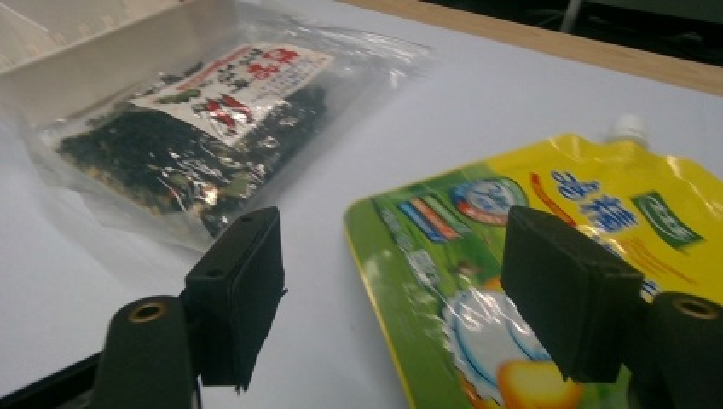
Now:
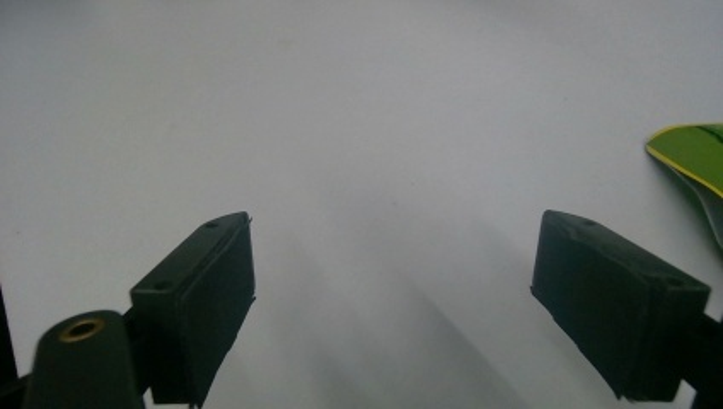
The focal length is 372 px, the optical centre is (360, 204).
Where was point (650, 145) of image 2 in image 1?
[344, 218]
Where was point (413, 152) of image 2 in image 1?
[157, 271]
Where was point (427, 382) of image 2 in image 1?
out of view
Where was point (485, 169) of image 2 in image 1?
hidden
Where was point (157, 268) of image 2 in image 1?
on the gripper
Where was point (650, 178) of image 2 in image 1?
[343, 246]
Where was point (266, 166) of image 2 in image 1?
[20, 318]
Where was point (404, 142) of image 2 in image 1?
[151, 262]
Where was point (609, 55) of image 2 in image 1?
[334, 140]
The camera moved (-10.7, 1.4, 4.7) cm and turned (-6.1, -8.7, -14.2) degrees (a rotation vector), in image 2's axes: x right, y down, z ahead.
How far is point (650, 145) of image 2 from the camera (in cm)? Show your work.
Match in image 1: (344, 218)
Lens distortion: small
With the camera's turn undone = (344, 218) rotated by (6.1, 8.7, 14.2) degrees = (402, 181)
Disparity in x = 402 - 650 = -248 px
Pixels from centre = 402 - 360 = 42 px
Depth = (focal length × move right - pixels from centre × move ahead) / disparity = (372 × (-10.7) - 42 × 4.7) / (-248) = (-3980.4 - 197.4) / (-248) = -4177.8 / (-248) = 16.8 cm
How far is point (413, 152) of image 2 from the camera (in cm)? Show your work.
Match in image 1: (157, 271)
Lens distortion: small
With the camera's turn undone = (157, 271) rotated by (6.1, 8.7, 14.2) degrees = (221, 187)
Disparity in x = 221 - 413 = -192 px
Pixels from centre = 221 - 360 = -139 px
Depth = (focal length × move right - pixels from centre × move ahead) / disparity = (372 × (-10.7) - (-139) × 4.7) / (-192) = (-3980.4 - (-653.3)) / (-192) = -3327.1 / (-192) = 17.3 cm
